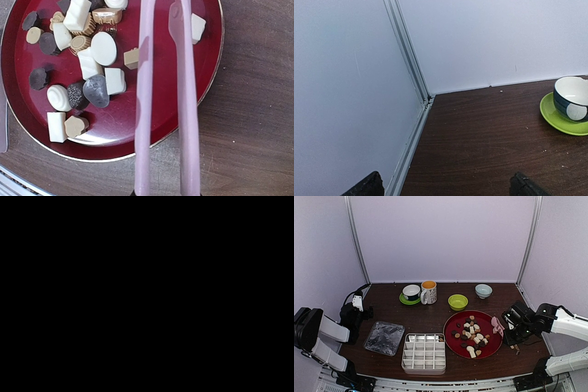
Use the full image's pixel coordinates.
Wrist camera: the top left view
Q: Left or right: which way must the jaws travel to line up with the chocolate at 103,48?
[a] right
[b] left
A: b
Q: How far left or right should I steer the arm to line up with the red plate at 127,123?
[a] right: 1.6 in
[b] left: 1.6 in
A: b
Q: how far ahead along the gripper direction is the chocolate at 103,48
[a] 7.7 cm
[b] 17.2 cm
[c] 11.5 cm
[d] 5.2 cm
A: c
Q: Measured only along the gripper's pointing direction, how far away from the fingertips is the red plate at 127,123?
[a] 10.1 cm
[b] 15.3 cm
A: a
